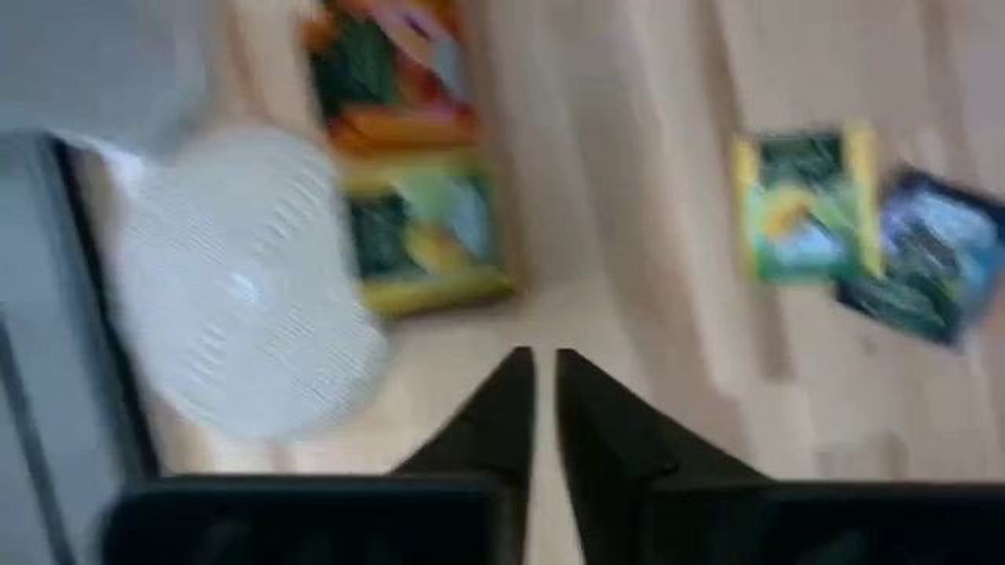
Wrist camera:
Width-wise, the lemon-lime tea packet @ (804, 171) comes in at 0.07 m.
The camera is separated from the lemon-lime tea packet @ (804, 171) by 0.26 m.
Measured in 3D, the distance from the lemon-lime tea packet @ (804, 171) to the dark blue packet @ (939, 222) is 0.07 m.
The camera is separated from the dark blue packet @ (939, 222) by 0.25 m.
